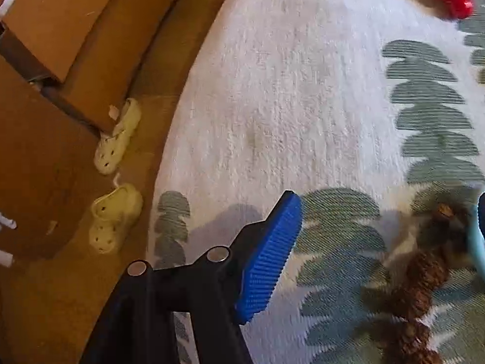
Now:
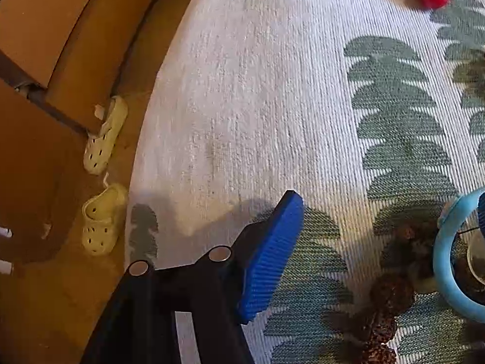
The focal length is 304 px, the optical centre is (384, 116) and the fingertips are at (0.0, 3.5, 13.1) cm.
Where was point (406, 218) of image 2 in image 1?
[440, 201]
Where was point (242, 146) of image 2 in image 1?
[285, 134]
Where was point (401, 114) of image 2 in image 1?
[434, 109]
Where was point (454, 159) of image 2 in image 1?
[481, 150]
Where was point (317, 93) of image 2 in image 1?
[358, 87]
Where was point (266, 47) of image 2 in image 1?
[307, 45]
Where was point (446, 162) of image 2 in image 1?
[474, 152]
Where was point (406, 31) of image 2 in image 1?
[436, 37]
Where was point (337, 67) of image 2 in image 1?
[376, 65]
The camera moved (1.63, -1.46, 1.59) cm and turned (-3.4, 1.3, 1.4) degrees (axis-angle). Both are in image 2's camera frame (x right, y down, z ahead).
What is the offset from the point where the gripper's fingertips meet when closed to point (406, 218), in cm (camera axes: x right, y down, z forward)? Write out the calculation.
Same point in image 1: (440, 201)
Lens distortion: small
Without the rotation = (440, 201) rotated by (3.4, -1.3, -1.4) degrees = (434, 180)
Parallax in y = 180 - 218 = -38 px
Pixels from centre = 180 - 116 = 64 px
Depth = (focal length × move down - pixels from centre × move ahead) / parallax = (304 × (-1.46) - 64 × 1.59) / (-38) = (-443.84 - 101.76) / (-38) = -545.6 / (-38) = 14.4 cm
Right of the camera ≈ 1.1 cm
Down from the camera ≈ 5.0 cm
Offset = (right, down, depth) - fingertips = (1.1, 5.0, 14.4) - (0.0, 3.5, 13.1) = (1.1, 1.5, 1.3) cm
Between the fingers? no
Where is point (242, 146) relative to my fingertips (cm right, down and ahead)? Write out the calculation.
Same point in image 1: (285, 134)
Lens distortion: too large to triangulate
Estimated depth ≈ 15.2 cm
Right of the camera ≈ -7.8 cm
Down from the camera ≈ 1.6 cm
Offset = (right, down, depth) - fingertips = (-7.8, 1.6, 15.2) - (0.0, 3.5, 13.1) = (-7.8, -1.9, 2.1) cm
Between the fingers? no
